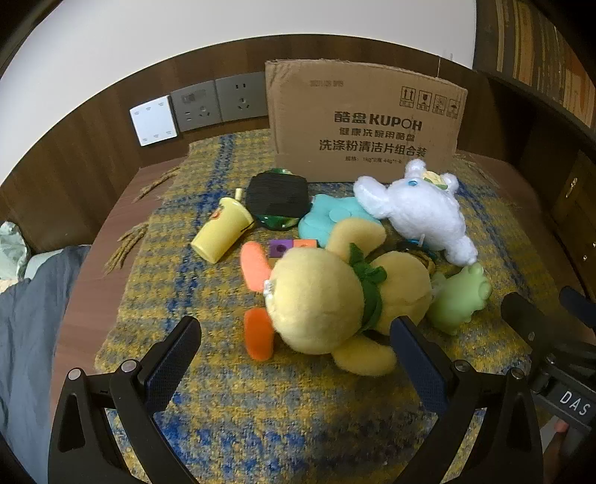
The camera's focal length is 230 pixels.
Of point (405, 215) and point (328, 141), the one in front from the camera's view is point (405, 215).
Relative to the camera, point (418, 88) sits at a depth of 0.17 m.
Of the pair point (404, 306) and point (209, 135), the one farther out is point (209, 135).
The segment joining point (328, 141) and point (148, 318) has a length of 0.25 m.
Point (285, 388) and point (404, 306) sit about 0.09 m from each other.
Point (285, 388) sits 0.14 m from the camera.
